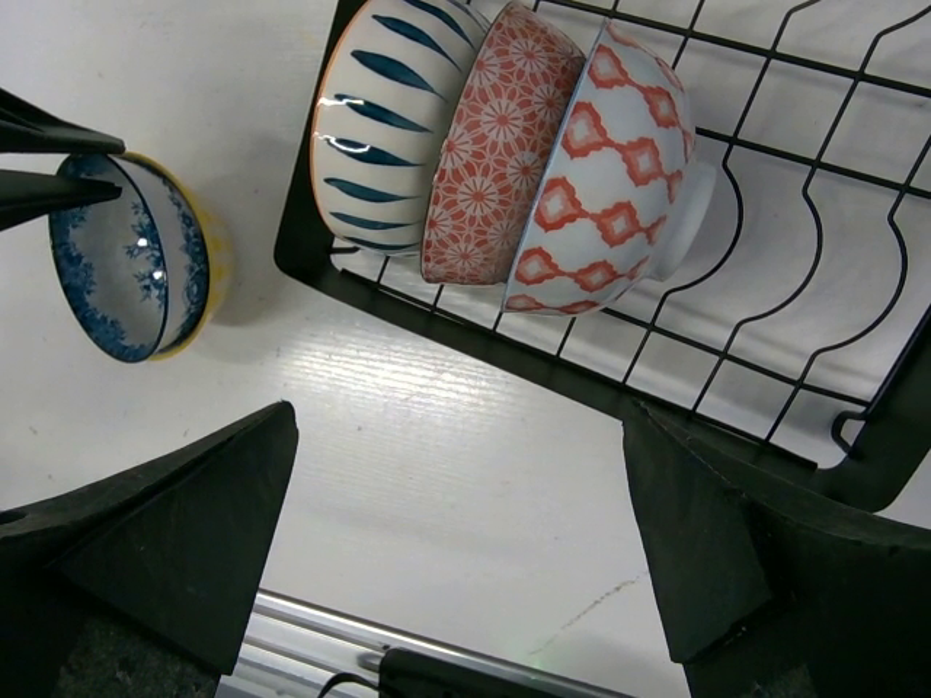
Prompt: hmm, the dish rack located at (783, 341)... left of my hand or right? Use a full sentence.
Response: With respect to the fingers, the dish rack located at (783, 341) is located on the right.

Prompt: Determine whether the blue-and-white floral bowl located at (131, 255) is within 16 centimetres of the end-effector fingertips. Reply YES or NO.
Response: NO.

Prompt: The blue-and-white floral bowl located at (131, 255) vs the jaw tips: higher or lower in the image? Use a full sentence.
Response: In the image, the blue-and-white floral bowl located at (131, 255) appears higher than the jaw tips.

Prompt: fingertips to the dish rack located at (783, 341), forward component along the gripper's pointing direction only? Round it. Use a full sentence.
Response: The gripper's remaining advance to be level with the dish rack located at (783, 341) is 0.10 metres.

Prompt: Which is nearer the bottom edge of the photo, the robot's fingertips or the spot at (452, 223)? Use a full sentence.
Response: The robot's fingertips are nearer the bottom of the photo than the spot at (452, 223).

